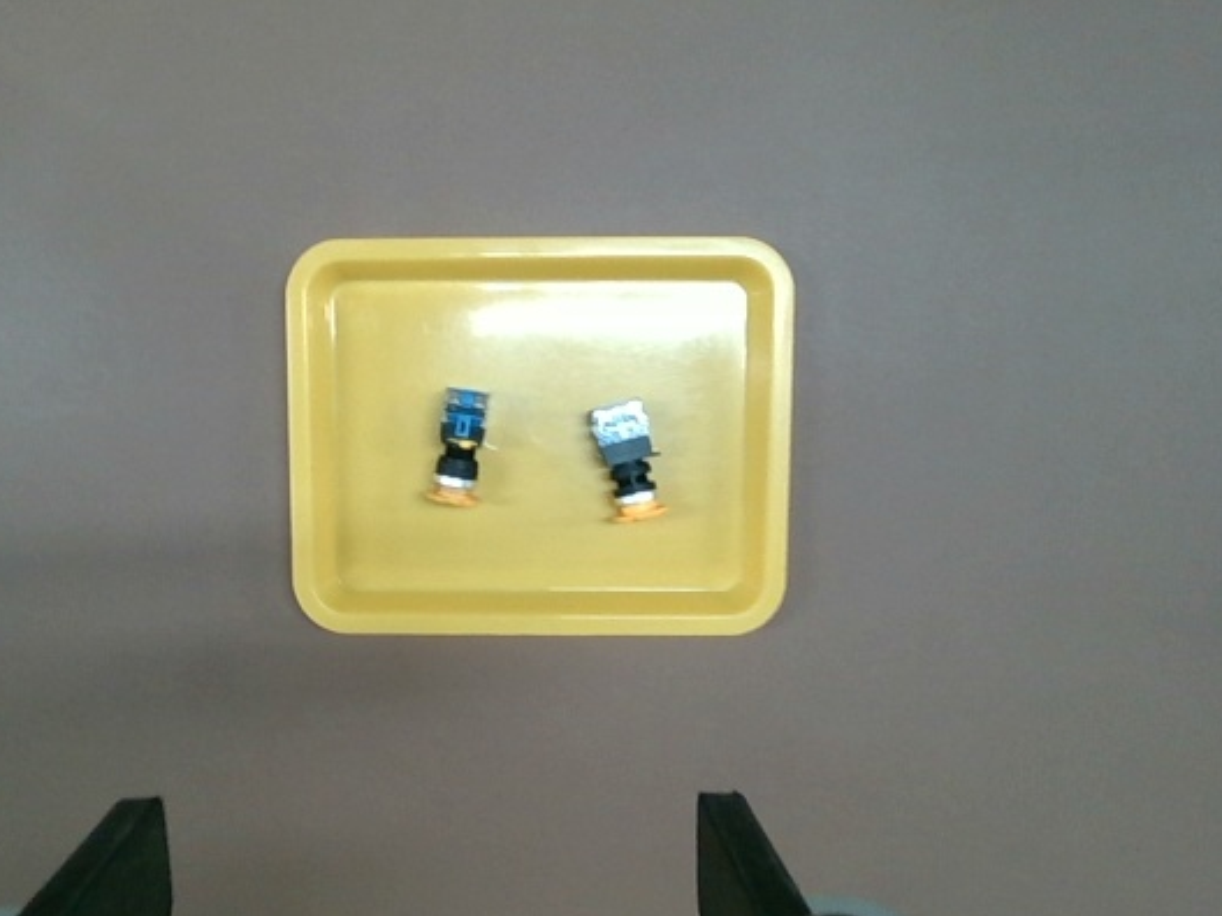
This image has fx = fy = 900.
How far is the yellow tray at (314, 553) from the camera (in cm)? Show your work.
Real size ≈ 33.3 cm
Opposite edges: (288, 435), (789, 435)
Size in pixels = 789 − 288 = 501 px
Depth = focal length × real size / size in pixels = 900 × 33.3 / 501 = 59.8 cm
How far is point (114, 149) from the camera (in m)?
0.617
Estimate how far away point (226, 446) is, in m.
0.634
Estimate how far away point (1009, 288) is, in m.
0.602
